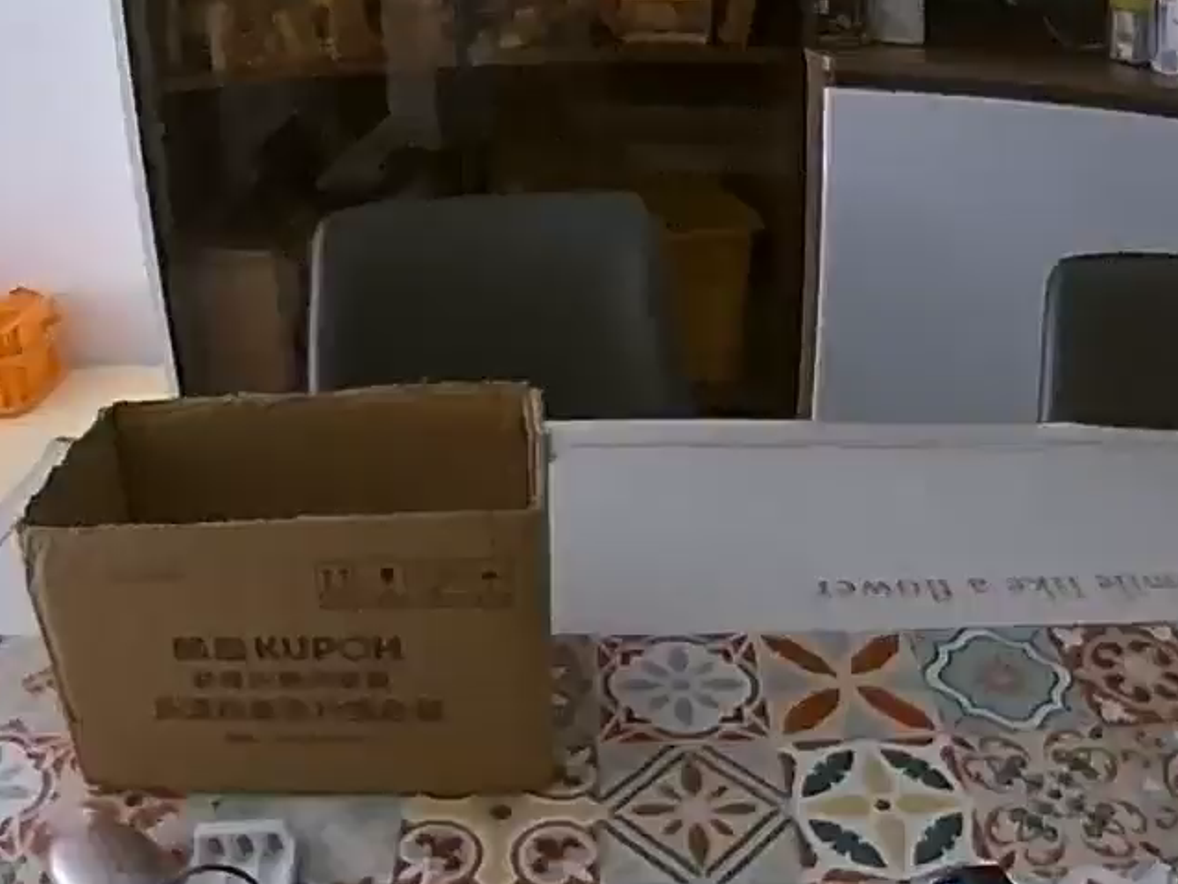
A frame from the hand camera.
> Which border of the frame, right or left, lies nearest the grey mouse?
left
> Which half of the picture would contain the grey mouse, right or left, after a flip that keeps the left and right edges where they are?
left
